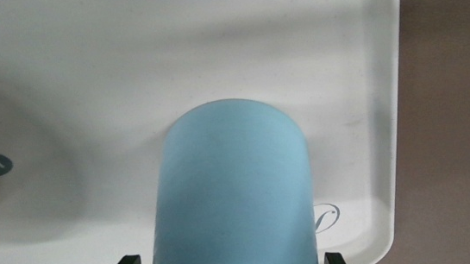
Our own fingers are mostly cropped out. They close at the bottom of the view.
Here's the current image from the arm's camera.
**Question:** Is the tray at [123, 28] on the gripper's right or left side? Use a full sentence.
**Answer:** The lateral correction needed for the tray at [123, 28] is to the left.

